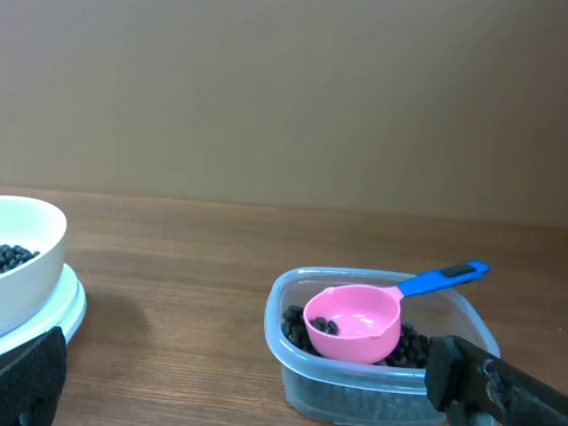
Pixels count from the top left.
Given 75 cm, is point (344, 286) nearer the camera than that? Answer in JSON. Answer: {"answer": true}
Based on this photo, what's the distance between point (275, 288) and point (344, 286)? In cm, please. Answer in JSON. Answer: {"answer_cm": 6.3}
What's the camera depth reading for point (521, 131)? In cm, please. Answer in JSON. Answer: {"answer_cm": 59.3}
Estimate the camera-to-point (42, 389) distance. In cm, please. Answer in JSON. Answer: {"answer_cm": 8.0}
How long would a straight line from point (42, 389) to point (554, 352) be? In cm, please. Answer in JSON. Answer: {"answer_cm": 44.0}
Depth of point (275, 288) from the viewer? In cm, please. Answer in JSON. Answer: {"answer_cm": 30.9}
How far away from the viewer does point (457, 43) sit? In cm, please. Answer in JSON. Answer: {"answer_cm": 54.1}
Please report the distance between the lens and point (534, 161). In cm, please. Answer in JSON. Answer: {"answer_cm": 61.1}
